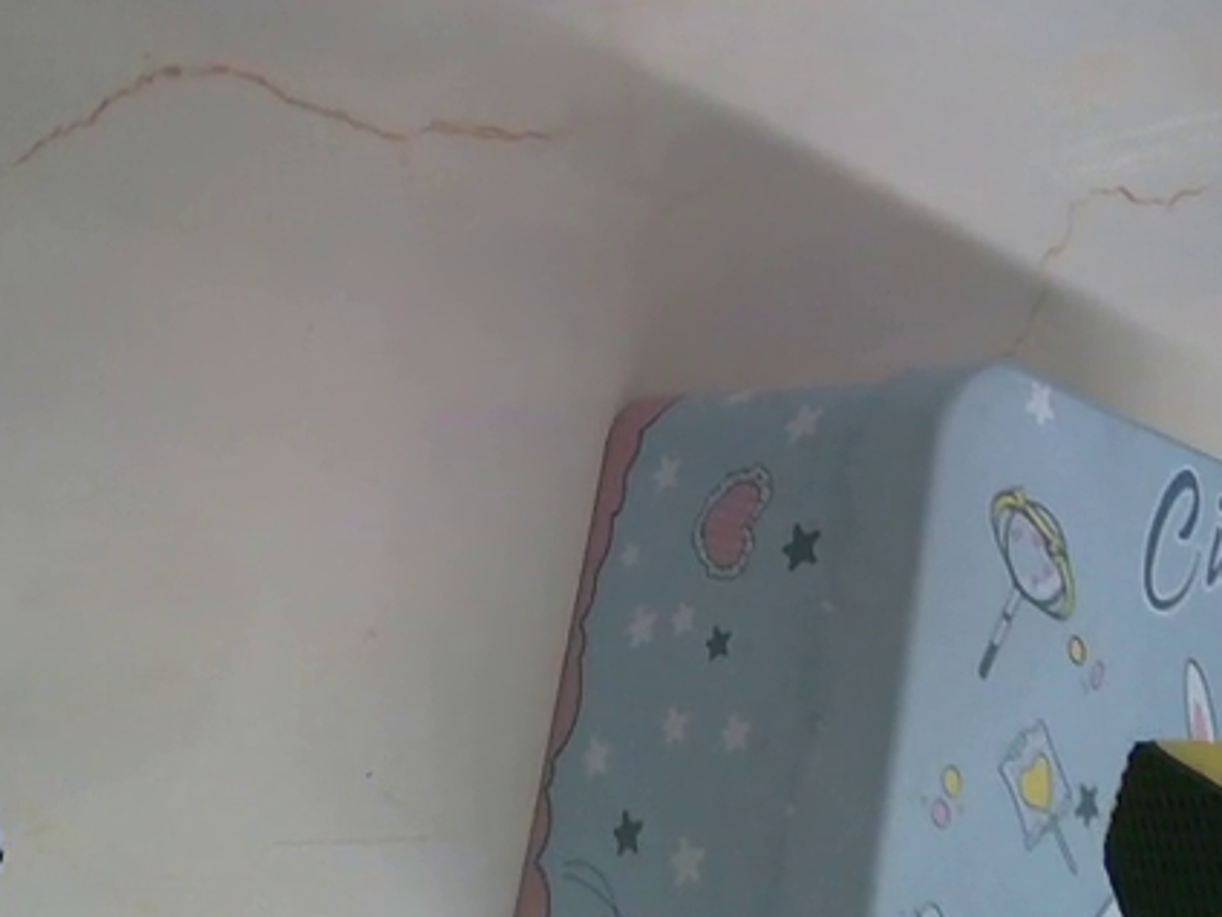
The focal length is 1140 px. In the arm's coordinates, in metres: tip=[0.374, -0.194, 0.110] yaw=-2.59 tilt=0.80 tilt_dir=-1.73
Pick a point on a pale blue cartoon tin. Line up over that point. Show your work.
Pale blue cartoon tin: at (889, 618)
Where the gripper would land: (207, 667)
Error right in the picture ≈ 0.063 m
Error up in the picture ≈ 0.008 m
Picture right, in the arm's axes = (cos(yaw), sin(yaw)) = (cos(-2.59), sin(-2.59)) = (-0.852, -0.524)
Picture up, in the arm's axes = (-sin(yaw), cos(yaw)) = (0.524, -0.852)
Move = error right × picture right + error up × picture up = 0.063 × (-0.852, -0.524) + 0.008 × (0.524, -0.852) = (-0.049, -0.040) m
Goal = tip + move = (0.374, -0.194) + (-0.049, -0.040) = (0.325, -0.234) m
Length of the move = √((-0.049)² + (-0.040)²) = 0.063 m
Lined up before the move (within 0.02 m)? 0.063 ≥ 0.02, so no
